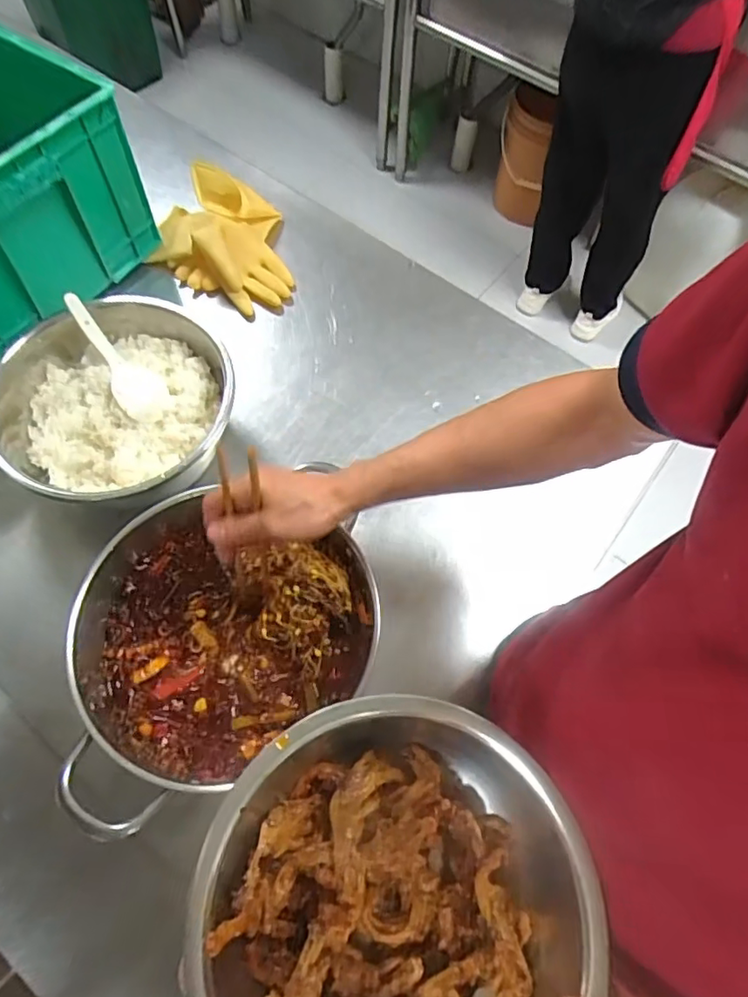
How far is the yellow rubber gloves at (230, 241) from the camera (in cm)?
85.1
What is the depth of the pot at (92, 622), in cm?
58.3
